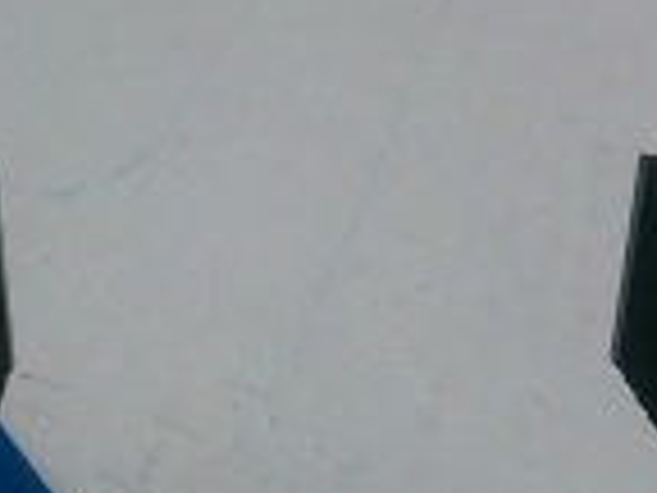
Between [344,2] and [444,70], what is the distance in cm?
5.8

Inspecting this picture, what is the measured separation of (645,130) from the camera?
30.6 cm

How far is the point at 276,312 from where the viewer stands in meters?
0.259

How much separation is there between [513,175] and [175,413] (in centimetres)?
12.2

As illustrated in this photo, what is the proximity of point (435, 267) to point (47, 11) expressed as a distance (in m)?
0.207

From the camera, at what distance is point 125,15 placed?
1.231ft

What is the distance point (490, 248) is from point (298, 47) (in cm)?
11.8

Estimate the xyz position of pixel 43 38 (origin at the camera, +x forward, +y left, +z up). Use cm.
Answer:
(36.8, 10.9, 7.9)

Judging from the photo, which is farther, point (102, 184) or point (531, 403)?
point (102, 184)

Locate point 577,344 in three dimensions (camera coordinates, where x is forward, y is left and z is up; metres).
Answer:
(0.247, -0.059, -0.023)

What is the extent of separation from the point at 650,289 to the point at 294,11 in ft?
0.934

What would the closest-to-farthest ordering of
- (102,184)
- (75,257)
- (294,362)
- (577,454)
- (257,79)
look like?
(577,454) < (294,362) < (75,257) < (102,184) < (257,79)

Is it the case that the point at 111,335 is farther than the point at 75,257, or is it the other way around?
the point at 75,257

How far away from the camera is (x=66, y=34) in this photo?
36.9 cm

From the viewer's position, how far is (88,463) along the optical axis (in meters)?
0.227

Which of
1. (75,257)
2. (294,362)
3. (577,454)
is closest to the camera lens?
(577,454)

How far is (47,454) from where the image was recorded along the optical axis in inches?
9.02

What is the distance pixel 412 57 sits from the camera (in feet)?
1.123

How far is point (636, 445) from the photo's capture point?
225 millimetres

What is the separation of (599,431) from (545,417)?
0.012 metres

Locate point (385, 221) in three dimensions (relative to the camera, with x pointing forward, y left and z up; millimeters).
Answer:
(282, -15, 7)

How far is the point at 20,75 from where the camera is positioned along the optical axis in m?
0.350

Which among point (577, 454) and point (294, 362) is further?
point (294, 362)
